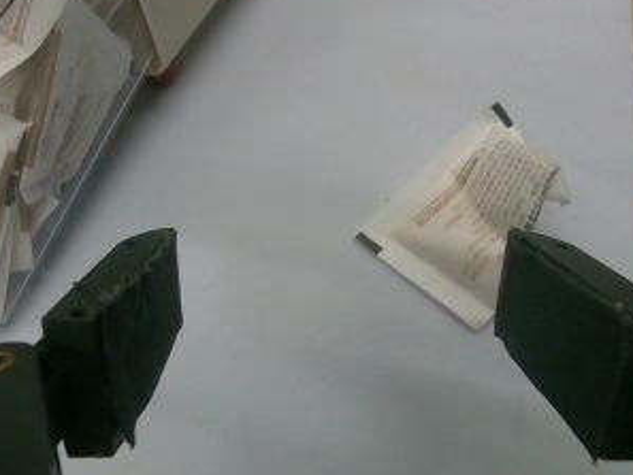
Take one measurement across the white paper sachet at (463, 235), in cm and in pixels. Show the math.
True span: about 5.3 cm
Edge pixels: (416, 283), (543, 156)
Apparent span = sqrt((543 - 416)^2 + (283 - 156)^2) = 180 px
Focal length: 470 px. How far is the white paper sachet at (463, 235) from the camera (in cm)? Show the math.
Depth = focal length * true span / apparent span = 470 * 5.3 / 180 = 13.8 cm
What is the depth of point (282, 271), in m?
0.154
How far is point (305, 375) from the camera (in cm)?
13.3
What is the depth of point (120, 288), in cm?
7.1
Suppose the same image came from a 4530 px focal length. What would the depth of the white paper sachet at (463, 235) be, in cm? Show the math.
Depth = focal length * true span / apparent span = 4530 * 5.3 / 180 = 133.4 cm
